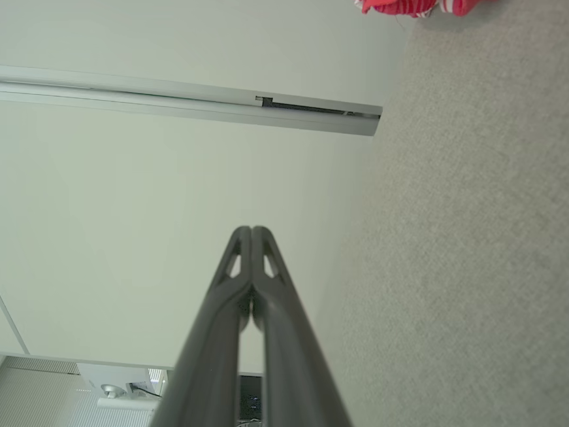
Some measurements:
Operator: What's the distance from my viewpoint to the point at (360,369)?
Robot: 339 mm
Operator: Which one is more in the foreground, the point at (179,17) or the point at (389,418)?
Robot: The point at (389,418)
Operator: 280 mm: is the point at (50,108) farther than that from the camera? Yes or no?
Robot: Yes
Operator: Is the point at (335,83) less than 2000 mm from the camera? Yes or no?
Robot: Yes
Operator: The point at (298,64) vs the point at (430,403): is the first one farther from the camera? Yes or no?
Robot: Yes
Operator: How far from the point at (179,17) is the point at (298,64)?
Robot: 227 mm
